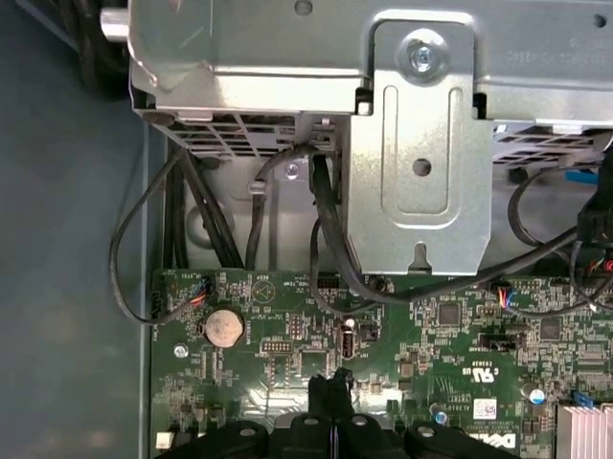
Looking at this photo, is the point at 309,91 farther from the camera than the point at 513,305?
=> no
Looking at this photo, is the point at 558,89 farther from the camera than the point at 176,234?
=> no
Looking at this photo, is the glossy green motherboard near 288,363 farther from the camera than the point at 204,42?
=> yes
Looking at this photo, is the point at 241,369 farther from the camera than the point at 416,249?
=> yes
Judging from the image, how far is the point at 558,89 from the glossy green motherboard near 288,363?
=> 175 mm
